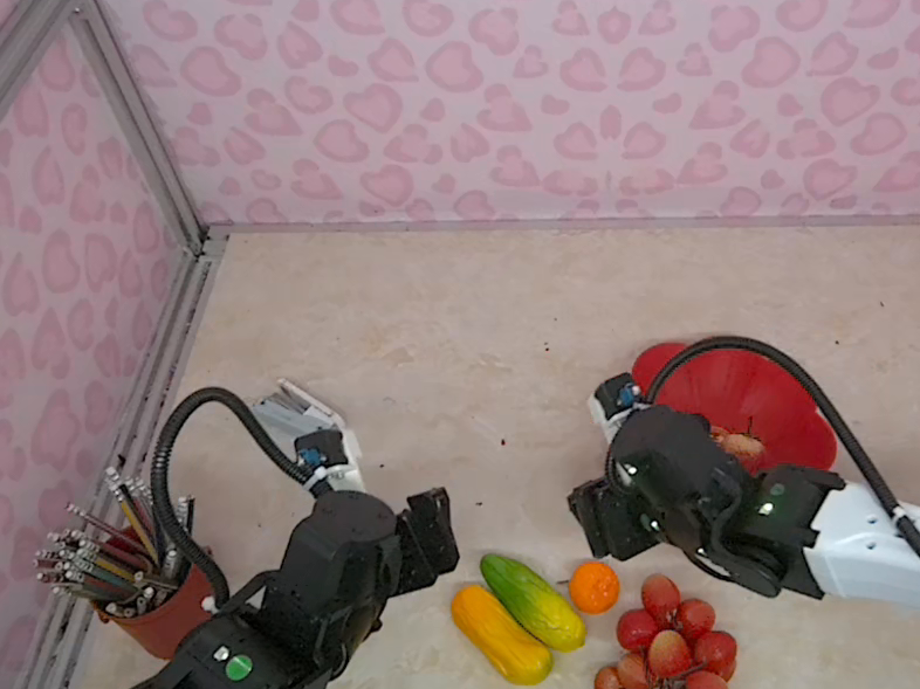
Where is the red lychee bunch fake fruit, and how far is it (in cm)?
(673, 663), 76.6 cm
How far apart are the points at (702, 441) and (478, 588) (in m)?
0.355
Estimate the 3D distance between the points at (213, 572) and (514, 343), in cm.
56.5
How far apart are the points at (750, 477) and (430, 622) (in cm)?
40.8
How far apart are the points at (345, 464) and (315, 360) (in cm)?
42.1
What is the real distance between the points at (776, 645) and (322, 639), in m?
0.488
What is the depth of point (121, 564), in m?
0.778
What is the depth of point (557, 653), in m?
0.840
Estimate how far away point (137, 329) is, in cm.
114.3
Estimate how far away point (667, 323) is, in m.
1.126
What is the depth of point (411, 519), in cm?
69.0
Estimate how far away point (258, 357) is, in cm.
110.0
